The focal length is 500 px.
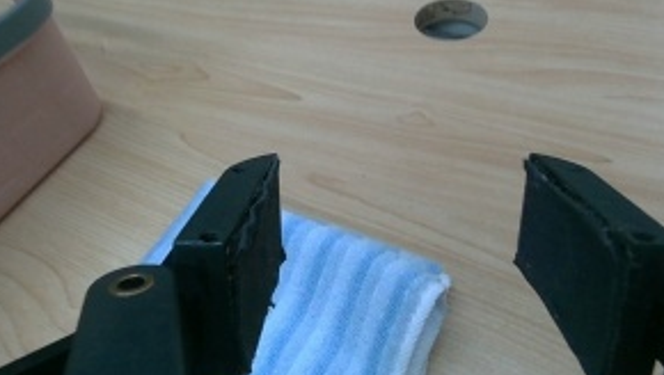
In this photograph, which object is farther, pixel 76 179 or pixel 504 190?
pixel 76 179

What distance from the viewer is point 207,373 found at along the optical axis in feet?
0.255

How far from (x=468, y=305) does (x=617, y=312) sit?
143 mm

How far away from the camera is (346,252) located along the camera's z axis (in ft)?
0.651

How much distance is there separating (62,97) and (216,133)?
0.087 meters

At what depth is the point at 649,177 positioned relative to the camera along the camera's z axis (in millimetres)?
230

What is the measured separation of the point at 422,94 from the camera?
11.42 inches

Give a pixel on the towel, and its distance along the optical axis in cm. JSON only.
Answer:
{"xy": [335, 332], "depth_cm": 19.3}

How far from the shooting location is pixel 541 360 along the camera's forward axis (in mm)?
190

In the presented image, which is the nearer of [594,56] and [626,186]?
[626,186]

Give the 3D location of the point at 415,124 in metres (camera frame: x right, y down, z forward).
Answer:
(0.047, -0.035, 0.276)

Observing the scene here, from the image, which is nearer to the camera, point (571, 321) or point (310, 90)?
point (571, 321)

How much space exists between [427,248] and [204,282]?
16.8cm

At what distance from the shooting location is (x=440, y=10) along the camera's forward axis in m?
0.339

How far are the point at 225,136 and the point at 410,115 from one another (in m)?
0.109

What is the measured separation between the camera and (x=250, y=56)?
0.341 m

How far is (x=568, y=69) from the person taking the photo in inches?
11.13

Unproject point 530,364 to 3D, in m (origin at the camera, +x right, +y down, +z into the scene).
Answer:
(0.076, 0.068, 0.190)
